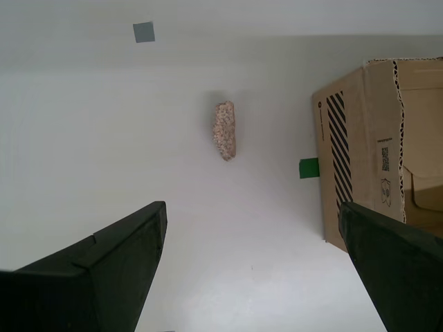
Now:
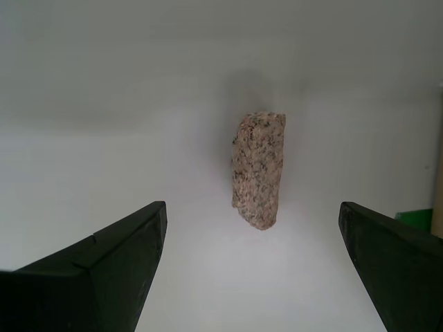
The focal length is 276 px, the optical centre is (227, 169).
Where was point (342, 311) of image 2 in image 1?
[279, 216]
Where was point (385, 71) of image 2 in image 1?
[281, 88]
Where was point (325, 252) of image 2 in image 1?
[264, 178]
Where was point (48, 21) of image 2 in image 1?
[134, 70]
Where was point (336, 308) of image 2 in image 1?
[275, 214]
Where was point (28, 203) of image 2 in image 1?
[115, 149]
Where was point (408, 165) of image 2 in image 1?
[300, 132]
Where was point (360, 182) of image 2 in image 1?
[277, 140]
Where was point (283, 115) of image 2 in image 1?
[232, 102]
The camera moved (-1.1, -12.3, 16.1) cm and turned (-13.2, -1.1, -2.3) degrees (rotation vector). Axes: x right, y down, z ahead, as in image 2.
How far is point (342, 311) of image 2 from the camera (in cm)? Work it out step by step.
Match in image 1: (279, 216)
Lens distortion: small
Without the rotation = (279, 216) rotated by (13.2, 1.1, 2.3) degrees = (283, 154)
Shift in y = 154 − 311 = -157 px
Pixels from centre = 154 − 169 = -15 px
Depth = (focal length × move down − pixels from centre × move ahead) / shift = (276 × (-12.3) − (-15) × 16.1) / (-157) = (-3394.8 − (-241.5)) / (-157) = -3153.3 / (-157) = 20.1 cm
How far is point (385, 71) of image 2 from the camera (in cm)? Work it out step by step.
Match in image 1: (281, 88)
Lens distortion: small
Without the rotation = (281, 88) rotated by (13.2, 1.1, 2.3) degrees = (297, 15)
Shift in x = 297 − 385 = -88 px
Pixels from centre = 297 − 227 = 70 px
Depth = (focal length × move right − pixels from centre × move ahead) / shift = (276 × (-1.1) − 70 × 16.1) / (-88) = (-303.6 − 1127) / (-88) = -1430.6 / (-88) = 16.3 cm
